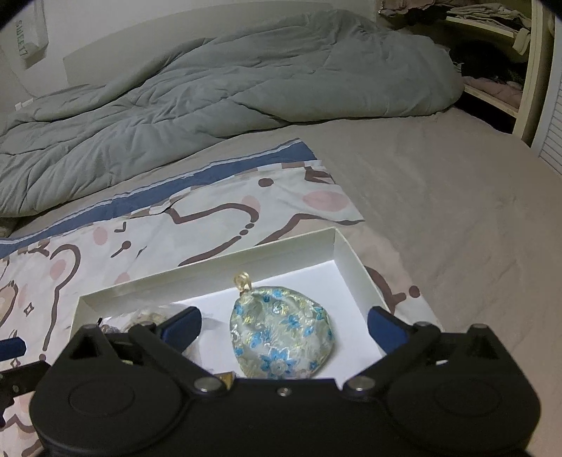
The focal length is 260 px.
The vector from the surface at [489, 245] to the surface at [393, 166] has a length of 0.238 m.
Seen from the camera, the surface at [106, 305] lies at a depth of 0.254 m.
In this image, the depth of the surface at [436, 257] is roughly 0.314 m.
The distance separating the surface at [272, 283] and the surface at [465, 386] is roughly 0.249 m.
